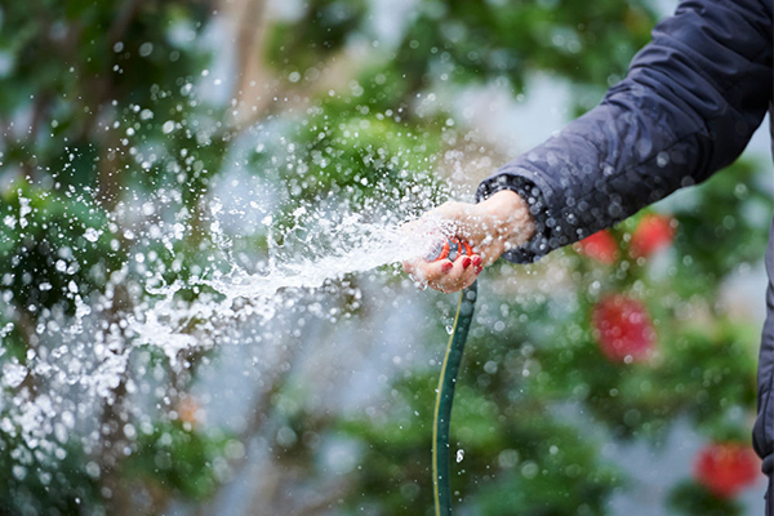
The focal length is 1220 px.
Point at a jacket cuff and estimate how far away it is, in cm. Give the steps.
Position in the image: (534, 209)
Endpoints: (505, 167), (542, 257)
Apparent span = √((542 − 505)² + (257 − 167)²) = 97 px
Actual span ≈ 11.0 cm
Distance = focal length × actual span ÷ apparent span = 1220 × 11.0 ÷ 97 = 138.4 cm
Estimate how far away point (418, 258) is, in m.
1.292
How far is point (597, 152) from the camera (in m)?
1.374
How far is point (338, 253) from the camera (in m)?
1.886
